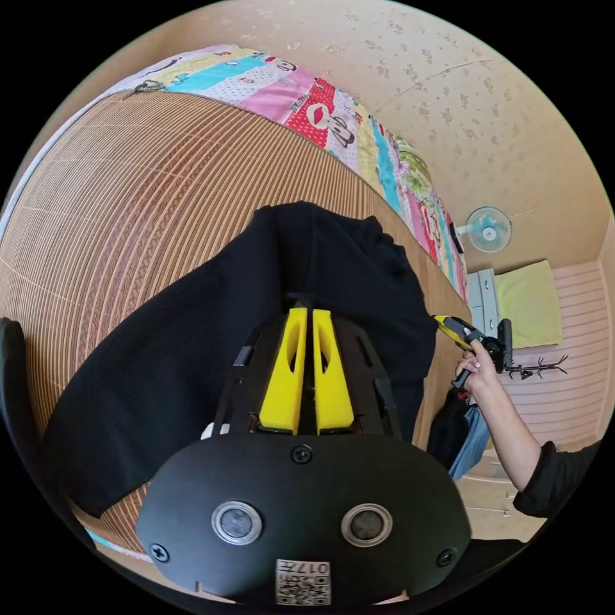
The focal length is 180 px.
[request] What distance separates the black shirt at [192, 346] from the camera?
[reply] 14.4 centimetres
